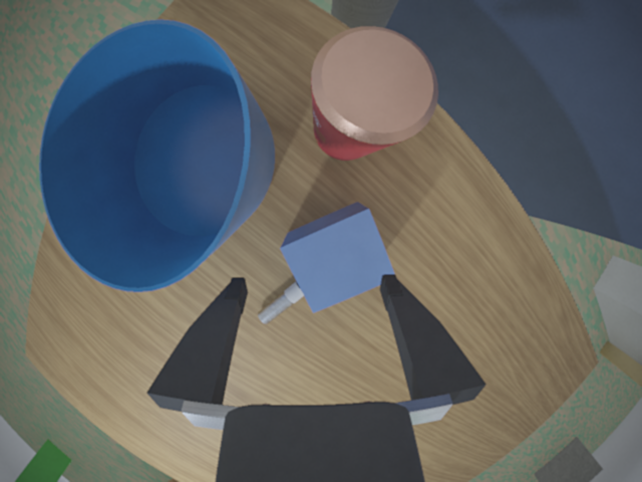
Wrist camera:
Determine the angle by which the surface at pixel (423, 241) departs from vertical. Approx. 90°
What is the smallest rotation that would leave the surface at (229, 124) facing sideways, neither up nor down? Approx. 90°
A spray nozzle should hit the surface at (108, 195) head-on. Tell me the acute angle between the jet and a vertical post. Approx. 87°
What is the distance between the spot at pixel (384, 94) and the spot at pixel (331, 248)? Approx. 11.6 centimeters
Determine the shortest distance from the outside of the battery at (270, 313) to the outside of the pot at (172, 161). Approx. 7.0 centimeters
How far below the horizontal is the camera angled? Approx. 77°
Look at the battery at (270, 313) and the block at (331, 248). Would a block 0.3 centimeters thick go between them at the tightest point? Yes
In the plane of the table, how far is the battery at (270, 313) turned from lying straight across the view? Approx. 40°
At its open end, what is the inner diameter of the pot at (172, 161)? Approx. 14.6 centimeters
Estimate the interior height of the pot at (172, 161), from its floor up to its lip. Approx. 10.9 centimeters
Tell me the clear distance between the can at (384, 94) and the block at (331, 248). Approx. 3.6 centimeters
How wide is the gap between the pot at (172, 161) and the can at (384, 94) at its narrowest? Approx. 2.9 centimeters
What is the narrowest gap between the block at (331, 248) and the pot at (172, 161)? Approx. 3.1 centimeters
